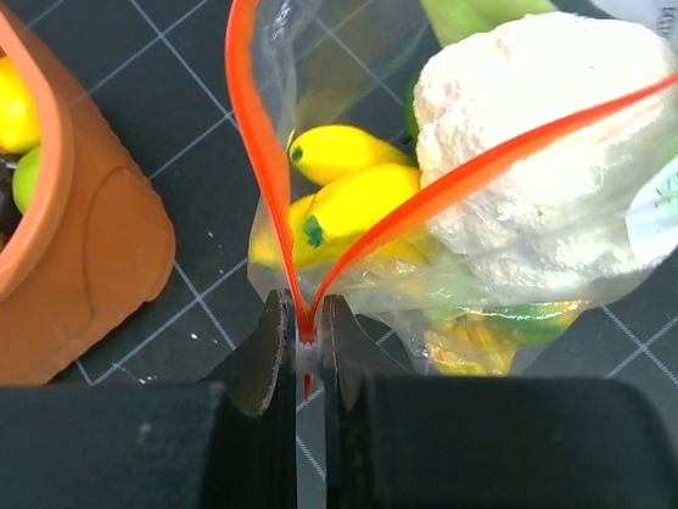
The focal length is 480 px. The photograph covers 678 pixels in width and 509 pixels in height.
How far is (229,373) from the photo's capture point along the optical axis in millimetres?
84

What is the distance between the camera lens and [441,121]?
185 millimetres

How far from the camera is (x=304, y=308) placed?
0.13 m

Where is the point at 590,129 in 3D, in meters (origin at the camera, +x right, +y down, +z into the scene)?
(0.086, -0.043, 0.165)

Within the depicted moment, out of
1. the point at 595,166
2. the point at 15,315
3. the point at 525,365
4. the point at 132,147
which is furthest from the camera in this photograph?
the point at 132,147

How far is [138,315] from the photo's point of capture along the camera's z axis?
357mm

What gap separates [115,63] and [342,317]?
398 millimetres

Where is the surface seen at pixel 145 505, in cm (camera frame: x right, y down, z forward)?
(-1.2, 1.5, 2.9)

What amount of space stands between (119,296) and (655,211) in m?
0.28

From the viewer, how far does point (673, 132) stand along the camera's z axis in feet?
0.53

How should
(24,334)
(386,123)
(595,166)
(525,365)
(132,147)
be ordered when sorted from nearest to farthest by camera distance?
1. (595,166)
2. (24,334)
3. (525,365)
4. (386,123)
5. (132,147)

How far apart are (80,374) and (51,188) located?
8.18 inches

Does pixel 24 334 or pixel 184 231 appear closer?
pixel 24 334

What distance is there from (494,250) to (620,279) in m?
0.04

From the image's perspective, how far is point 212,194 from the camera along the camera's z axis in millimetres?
371

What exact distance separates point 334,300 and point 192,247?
0.834ft

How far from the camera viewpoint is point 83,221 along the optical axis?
0.764ft

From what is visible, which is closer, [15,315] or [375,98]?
[15,315]

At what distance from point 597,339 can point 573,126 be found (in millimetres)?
200

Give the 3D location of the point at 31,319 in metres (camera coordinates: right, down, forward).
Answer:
(-0.160, 0.034, 0.242)

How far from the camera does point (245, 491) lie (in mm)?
53

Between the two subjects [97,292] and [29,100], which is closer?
[97,292]

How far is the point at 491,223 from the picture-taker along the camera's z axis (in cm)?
17.7
